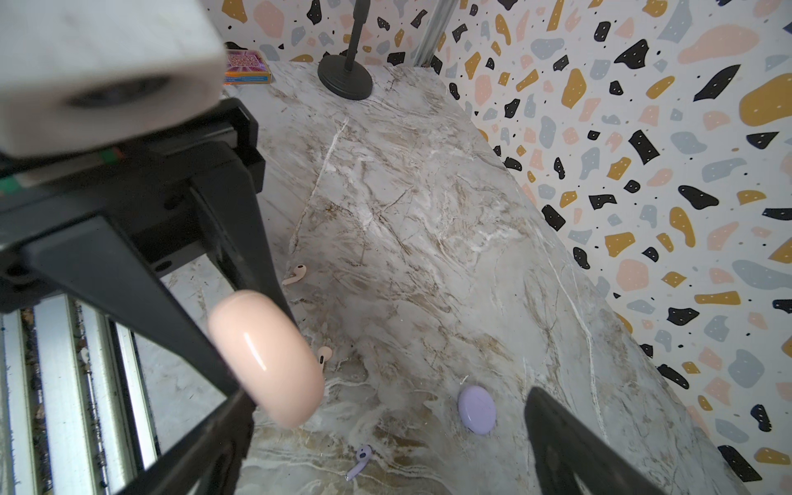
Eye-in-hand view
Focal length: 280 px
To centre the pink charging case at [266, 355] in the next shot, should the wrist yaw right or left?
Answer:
left
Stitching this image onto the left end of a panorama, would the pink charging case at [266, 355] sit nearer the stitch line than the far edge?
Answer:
no
